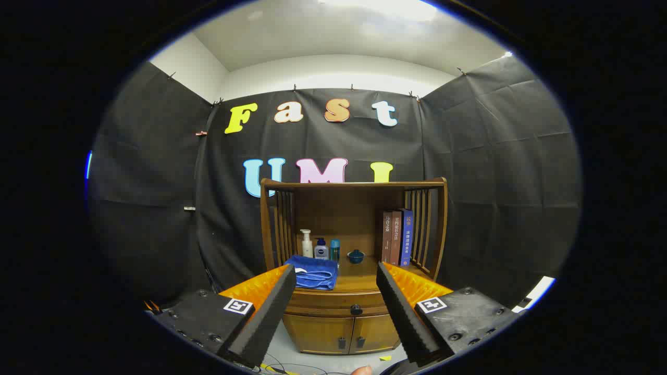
Which of these is closer to the viewer: point (291, 316) or point (355, 133)?
=> Point (291, 316), it seems.
What's the camera's distance to point (287, 78)?
=> Looks like 51.0 inches.
How far away does point (331, 311) sit from the point where this was shot?
=> Its depth is about 16.9 inches.
Find which of point (303, 259) and point (403, 174) lies farther from the camera.
=> That's point (403, 174).
how about point (249, 184), is it farther than 80 inches from the camera
True or false?
=> False
